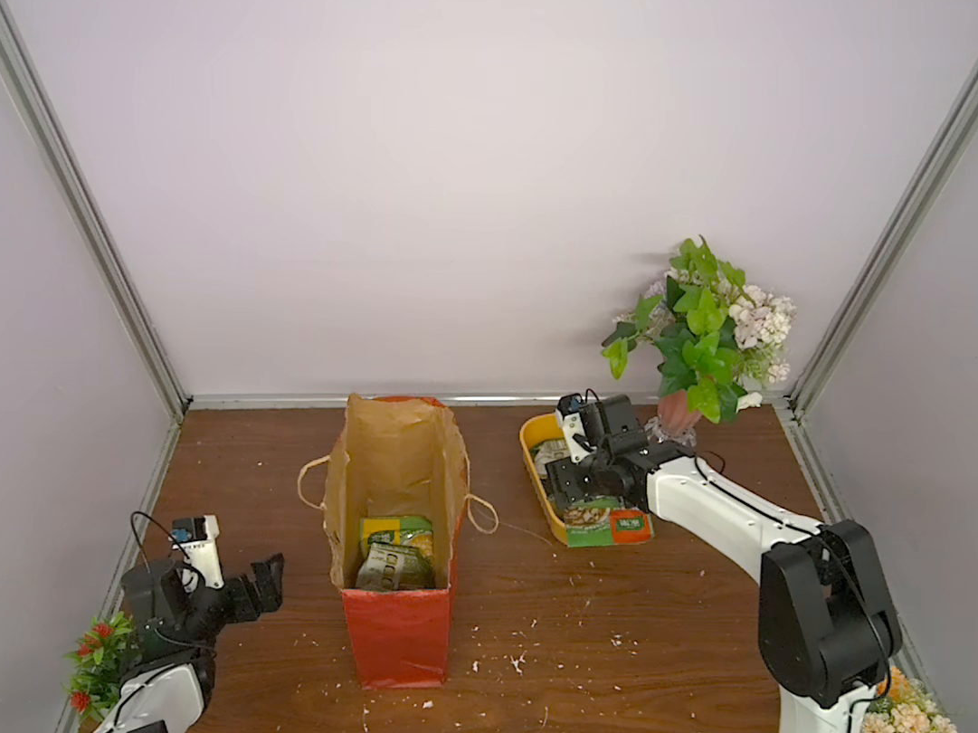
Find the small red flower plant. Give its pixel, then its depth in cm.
(106, 652), 75.7 cm
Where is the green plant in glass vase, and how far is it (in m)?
(704, 321), 0.888 m
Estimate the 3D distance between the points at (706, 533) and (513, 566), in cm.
42.3
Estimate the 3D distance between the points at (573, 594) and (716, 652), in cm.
21.2
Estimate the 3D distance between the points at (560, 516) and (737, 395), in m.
0.30
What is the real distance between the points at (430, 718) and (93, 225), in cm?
85.4
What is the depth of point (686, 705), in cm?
87.6
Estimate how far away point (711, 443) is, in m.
1.16
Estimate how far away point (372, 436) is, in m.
0.95
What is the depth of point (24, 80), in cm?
81.1
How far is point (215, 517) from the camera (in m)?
0.83
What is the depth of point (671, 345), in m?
0.91
